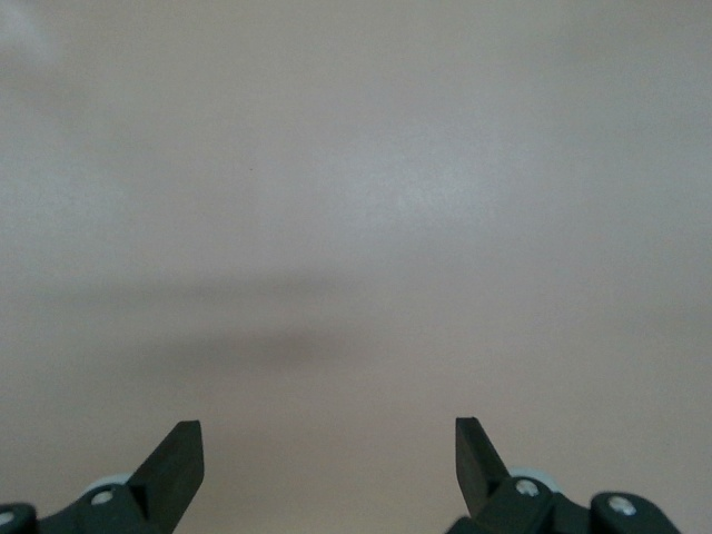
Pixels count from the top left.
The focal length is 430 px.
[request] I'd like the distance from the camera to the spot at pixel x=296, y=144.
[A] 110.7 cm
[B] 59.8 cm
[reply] [B]
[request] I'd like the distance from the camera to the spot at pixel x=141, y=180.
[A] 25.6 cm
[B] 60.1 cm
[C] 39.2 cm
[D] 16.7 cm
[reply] [B]
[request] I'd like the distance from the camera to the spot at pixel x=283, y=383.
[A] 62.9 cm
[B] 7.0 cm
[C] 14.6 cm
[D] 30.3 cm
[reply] [A]
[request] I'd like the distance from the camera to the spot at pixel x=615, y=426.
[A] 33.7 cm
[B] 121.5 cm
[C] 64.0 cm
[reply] [C]
